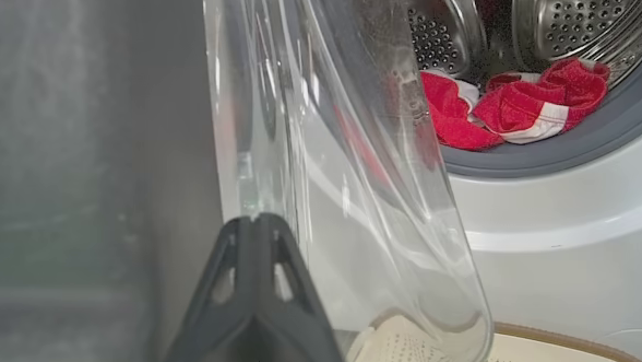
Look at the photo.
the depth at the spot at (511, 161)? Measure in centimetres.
50.1 centimetres
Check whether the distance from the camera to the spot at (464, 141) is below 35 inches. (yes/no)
Yes
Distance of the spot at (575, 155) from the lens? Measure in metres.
0.482 metres
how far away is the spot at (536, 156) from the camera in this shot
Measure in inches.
19.4 inches
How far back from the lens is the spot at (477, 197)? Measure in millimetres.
530 millimetres
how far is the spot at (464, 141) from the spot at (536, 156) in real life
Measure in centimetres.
6.2 centimetres
